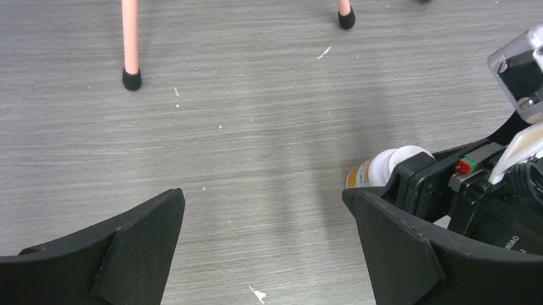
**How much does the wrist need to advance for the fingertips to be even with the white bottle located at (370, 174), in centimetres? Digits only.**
7.9

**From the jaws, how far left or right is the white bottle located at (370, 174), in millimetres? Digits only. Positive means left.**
-89

